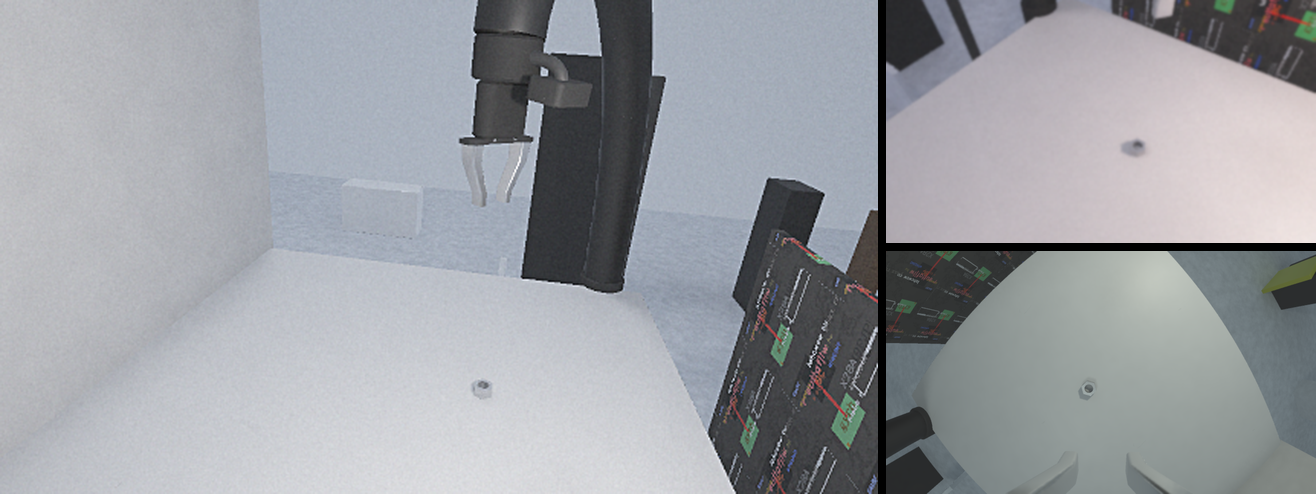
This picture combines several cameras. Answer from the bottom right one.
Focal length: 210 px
Q: In a straight line, how far is the nut from the fingertips in centimetres? Roughly is fine. Tell me briefly.
A: Approximately 27 centimeters.
